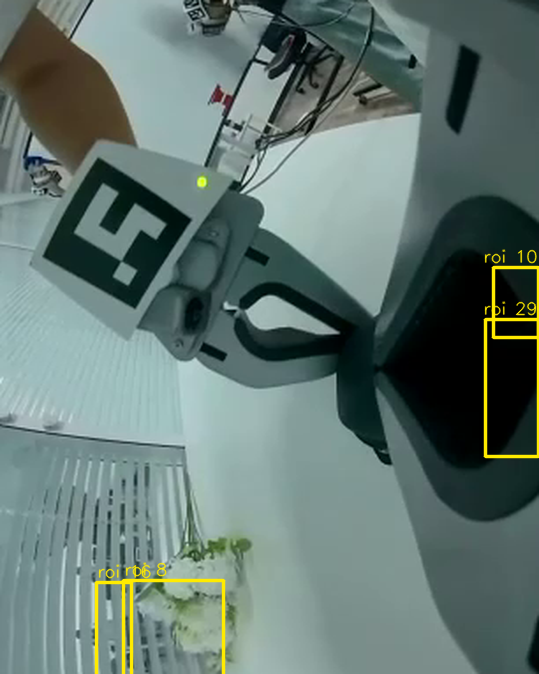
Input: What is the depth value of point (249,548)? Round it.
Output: around 23 cm
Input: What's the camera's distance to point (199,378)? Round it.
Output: around 50 cm
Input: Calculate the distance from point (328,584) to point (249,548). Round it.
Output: around 11 cm
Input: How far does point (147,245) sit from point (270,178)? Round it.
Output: around 42 cm
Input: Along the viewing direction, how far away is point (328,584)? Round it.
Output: around 14 cm
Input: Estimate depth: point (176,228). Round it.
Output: around 12 cm
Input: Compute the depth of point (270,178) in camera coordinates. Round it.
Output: around 45 cm
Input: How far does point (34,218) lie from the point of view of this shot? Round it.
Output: around 143 cm
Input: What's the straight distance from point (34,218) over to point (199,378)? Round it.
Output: around 202 cm
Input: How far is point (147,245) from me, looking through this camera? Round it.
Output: around 12 cm
